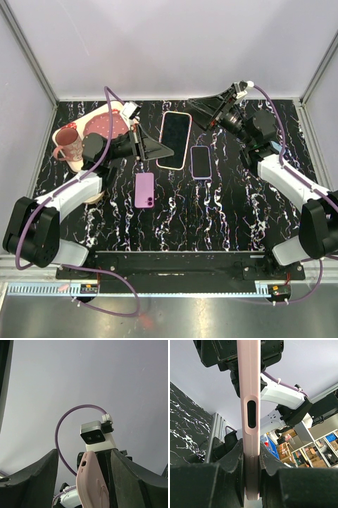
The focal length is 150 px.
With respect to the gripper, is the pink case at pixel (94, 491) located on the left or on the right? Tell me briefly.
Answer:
From what I can see, right.
